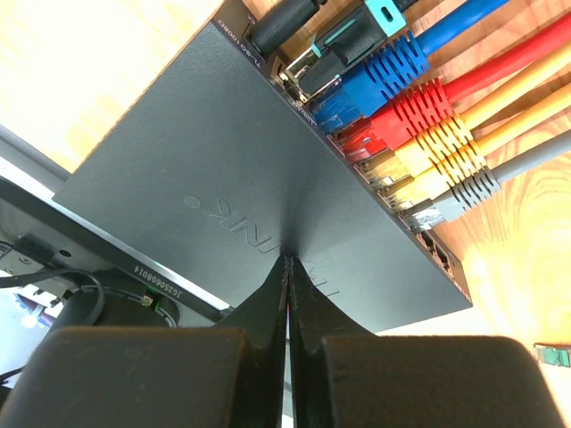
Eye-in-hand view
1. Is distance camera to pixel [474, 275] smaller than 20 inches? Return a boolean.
True
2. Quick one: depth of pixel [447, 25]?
Around 3.3 inches.
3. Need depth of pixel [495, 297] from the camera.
Looks like 7.7 inches.
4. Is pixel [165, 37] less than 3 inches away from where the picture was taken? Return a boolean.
False
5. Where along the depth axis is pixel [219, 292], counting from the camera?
Maybe 6.6 inches.
